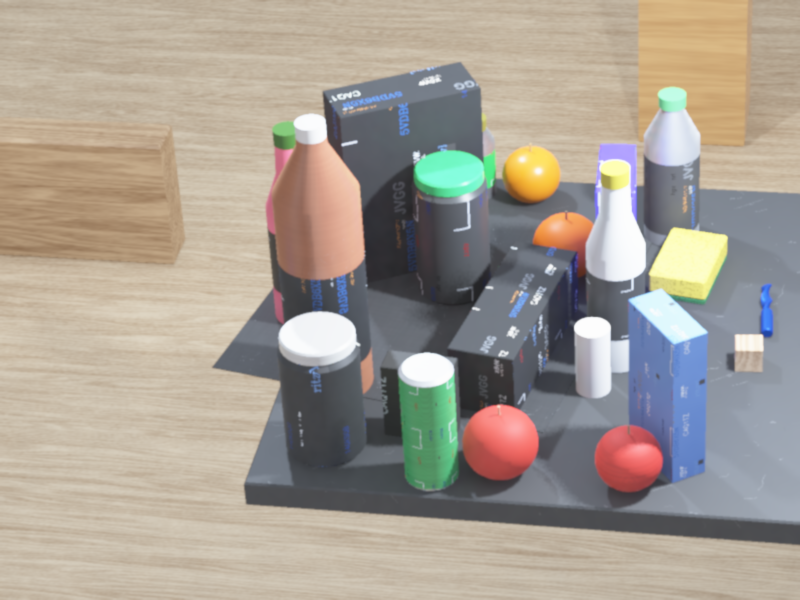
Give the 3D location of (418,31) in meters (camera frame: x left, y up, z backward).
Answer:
(-0.035, 0.505, -4.786)

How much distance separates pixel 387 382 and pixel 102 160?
63.99 inches

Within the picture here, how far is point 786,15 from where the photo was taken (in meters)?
4.760

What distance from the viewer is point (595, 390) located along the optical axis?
8.561ft

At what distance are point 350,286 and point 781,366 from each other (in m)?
0.461

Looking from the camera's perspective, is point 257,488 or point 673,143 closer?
point 257,488

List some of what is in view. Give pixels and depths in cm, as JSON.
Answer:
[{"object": "bottle", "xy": [671, 169], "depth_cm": 278.2}]

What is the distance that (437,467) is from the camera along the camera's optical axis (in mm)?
2482

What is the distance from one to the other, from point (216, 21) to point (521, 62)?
61.4 cm

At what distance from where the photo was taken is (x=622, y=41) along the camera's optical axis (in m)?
4.711

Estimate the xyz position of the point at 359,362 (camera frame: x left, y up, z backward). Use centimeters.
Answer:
(4.0, -6.2, -250.5)

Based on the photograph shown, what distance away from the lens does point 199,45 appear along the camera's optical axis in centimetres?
478.6

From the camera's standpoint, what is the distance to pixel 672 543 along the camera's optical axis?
3.512 m

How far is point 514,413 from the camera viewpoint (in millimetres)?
2489

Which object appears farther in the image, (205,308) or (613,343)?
(205,308)

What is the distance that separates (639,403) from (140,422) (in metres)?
1.446

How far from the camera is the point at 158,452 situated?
3747mm

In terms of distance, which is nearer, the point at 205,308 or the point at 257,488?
the point at 257,488
